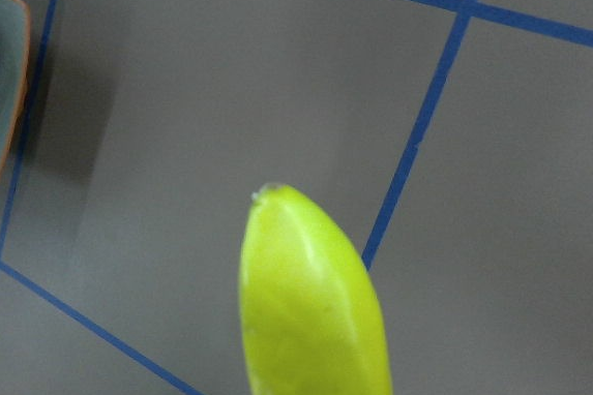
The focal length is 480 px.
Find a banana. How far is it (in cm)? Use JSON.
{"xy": [314, 341], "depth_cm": 12.6}
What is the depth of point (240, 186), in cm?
42.3
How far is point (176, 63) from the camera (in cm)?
44.0
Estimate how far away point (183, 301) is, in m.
0.455
